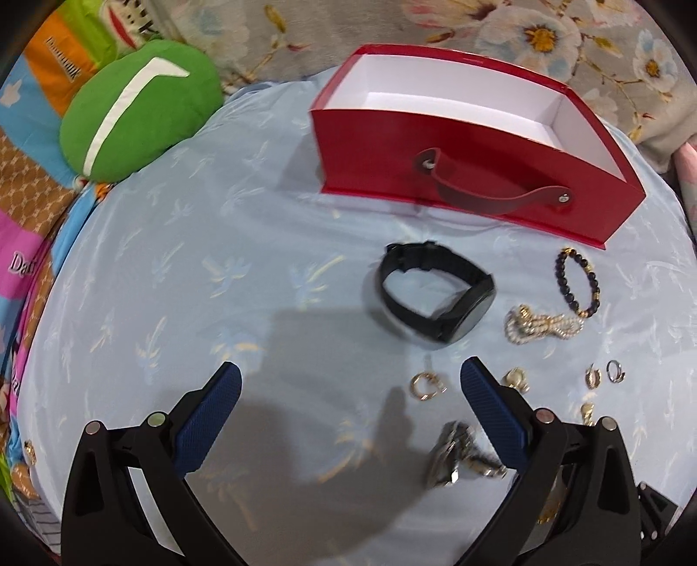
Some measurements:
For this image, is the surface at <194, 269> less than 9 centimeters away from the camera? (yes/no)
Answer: No
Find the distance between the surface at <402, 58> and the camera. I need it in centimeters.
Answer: 28.1 centimeters or so.
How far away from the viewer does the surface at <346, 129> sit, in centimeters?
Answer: About 18.5 centimeters.
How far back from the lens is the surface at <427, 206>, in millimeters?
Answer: It's roughly 231 millimeters from the lens.
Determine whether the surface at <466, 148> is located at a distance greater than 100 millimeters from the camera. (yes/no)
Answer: Yes
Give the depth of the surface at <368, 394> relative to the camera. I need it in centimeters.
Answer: 15.6 centimeters or so.
